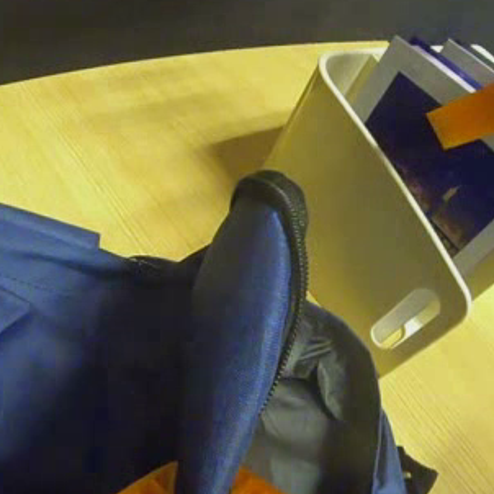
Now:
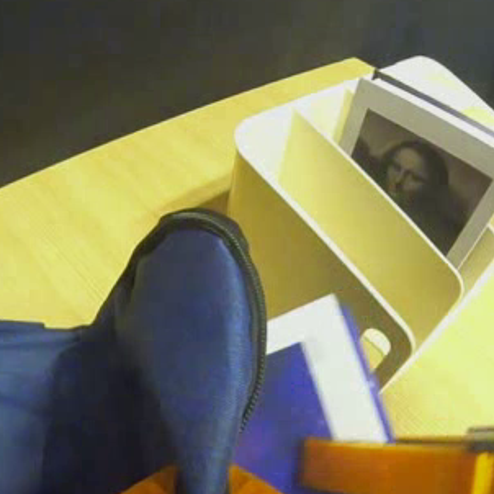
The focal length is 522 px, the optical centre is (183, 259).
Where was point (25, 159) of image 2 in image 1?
[55, 57]
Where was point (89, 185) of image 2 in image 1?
[116, 97]
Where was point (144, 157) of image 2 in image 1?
[176, 82]
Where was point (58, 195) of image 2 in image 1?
[78, 103]
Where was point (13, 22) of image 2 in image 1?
out of view
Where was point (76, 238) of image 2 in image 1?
[97, 146]
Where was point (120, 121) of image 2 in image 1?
[160, 42]
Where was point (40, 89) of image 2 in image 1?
out of view
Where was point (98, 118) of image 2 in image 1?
[142, 32]
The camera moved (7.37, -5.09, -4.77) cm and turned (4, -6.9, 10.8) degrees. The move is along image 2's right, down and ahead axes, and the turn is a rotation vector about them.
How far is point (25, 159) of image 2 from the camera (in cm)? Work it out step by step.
Same point in image 1: (55, 57)
Lens distortion: too large to triangulate
Depth ≈ 59.2 cm
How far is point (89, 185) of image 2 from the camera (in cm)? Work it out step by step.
Same point in image 1: (116, 97)
Lens distortion: too large to triangulate
Depth ≈ 64.2 cm
